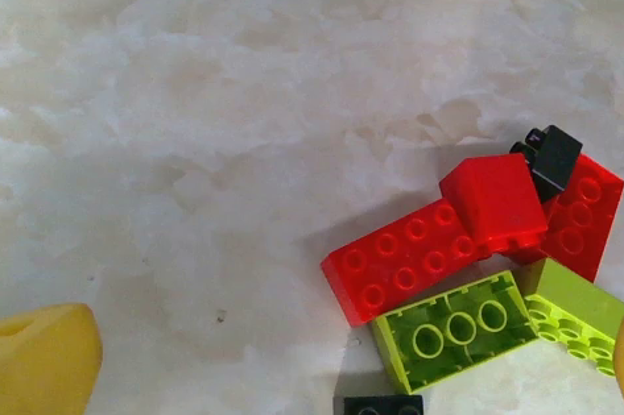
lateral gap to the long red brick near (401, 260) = 19 millimetres to the right
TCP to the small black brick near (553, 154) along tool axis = 157 millimetres
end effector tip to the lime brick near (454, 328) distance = 141 millimetres
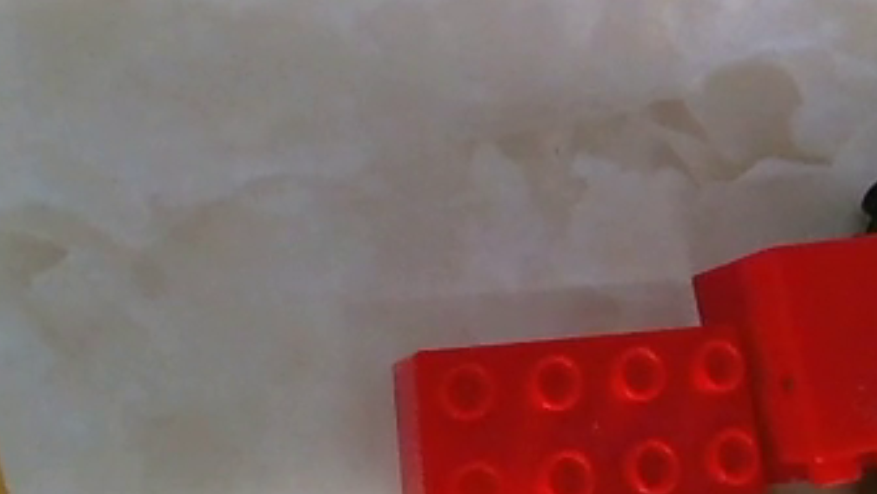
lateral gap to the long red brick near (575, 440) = 11 millimetres to the right
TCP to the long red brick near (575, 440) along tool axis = 65 millimetres
